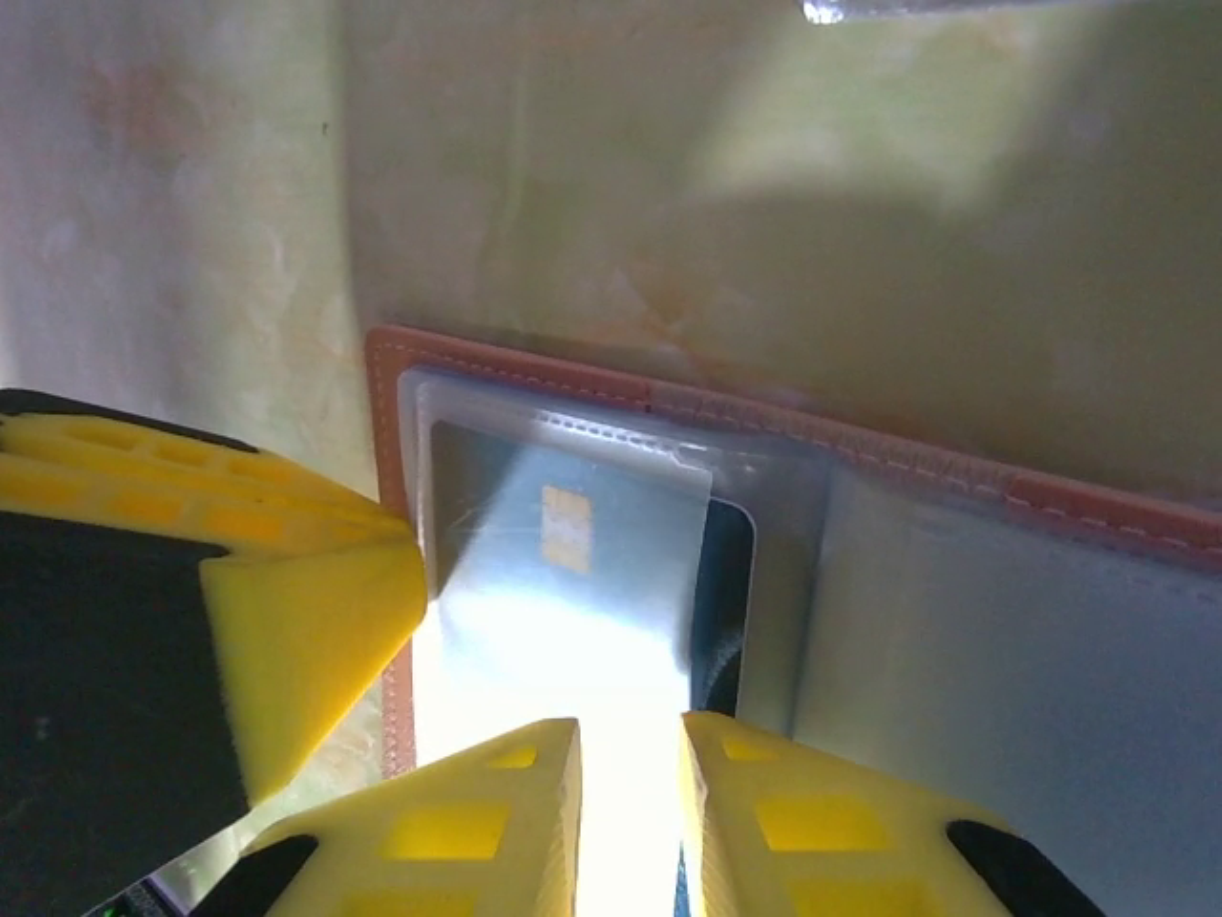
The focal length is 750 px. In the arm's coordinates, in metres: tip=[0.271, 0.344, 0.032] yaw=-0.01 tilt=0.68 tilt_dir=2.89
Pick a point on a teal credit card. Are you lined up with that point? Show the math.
Teal credit card: pixel (556, 554)
Where the gripper would land if lowered straight down: (697, 692)
Offset right in the image ≈ -0.024 m
Offset up in the image ≈ 0.015 m
Image right, in the arm's axes = (cos(yaw), sin(yaw)) = (cos(-0.01), sin(-0.01)) = (1.000, -0.010)
Image up, in the arm's axes = (-sin(yaw), cos(yaw)) = (0.010, 1.000)
Move = offset right · image right + offset up · image up = -0.024 · (1.000, -0.010) + 0.015 · (0.010, 1.000) = (-0.024, 0.015) m
New position = tip + move = (0.271, 0.344) + (-0.024, 0.015) = (0.247, 0.359) m
Length of the move = √((-0.024)² + 0.015²) = 0.028 m
Lined up (within 0.02 m)? 0.028 ≥ 0.02, so no
